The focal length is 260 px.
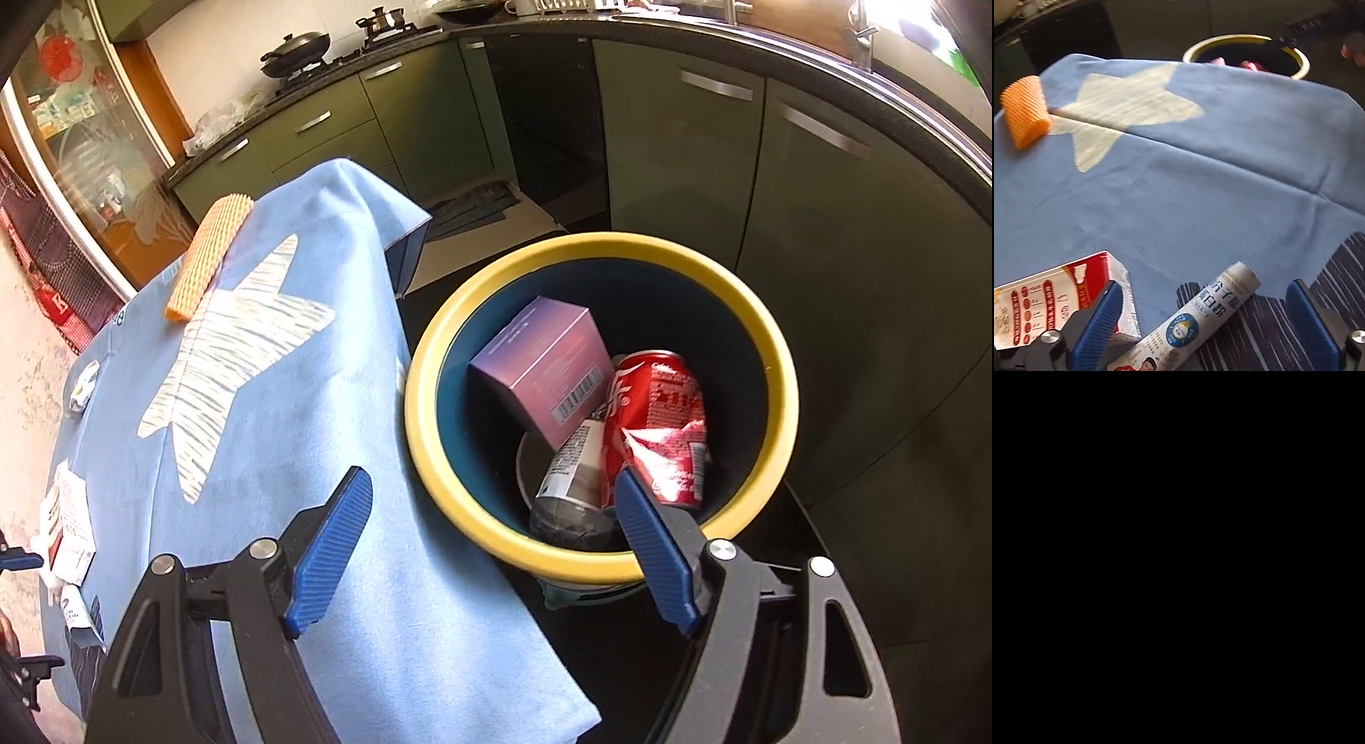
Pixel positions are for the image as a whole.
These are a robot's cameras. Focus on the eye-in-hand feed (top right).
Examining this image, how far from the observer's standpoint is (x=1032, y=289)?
13.9 centimetres

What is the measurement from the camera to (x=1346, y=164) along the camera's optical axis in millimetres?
194

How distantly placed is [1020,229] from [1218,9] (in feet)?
2.73

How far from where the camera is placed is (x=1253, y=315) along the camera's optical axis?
0.456 ft

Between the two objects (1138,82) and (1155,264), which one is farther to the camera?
(1138,82)

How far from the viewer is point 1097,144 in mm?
262

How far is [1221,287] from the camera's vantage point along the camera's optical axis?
0.12m

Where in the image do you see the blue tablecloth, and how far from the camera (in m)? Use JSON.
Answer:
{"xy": [1203, 177], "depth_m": 0.210}

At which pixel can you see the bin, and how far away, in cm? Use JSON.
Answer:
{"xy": [1303, 62], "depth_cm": 39.1}

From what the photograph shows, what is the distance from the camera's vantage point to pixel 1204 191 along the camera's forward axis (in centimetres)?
20.2

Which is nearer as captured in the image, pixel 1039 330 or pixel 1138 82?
pixel 1039 330

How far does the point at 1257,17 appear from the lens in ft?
2.19

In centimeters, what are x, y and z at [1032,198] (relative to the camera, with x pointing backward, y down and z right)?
(-23.7, 0.9, -15.5)

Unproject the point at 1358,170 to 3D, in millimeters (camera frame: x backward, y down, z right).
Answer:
(-188, -19, 158)

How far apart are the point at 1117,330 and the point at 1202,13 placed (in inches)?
35.55

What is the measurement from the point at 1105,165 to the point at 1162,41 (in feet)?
2.70

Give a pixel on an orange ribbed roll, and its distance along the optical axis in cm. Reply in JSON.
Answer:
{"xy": [1025, 111], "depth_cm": 29.6}

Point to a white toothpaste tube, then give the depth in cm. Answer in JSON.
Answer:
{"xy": [1185, 332], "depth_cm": 11.6}

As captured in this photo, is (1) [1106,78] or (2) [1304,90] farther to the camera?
(1) [1106,78]

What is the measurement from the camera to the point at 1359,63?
0.758 ft

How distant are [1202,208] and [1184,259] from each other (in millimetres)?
43
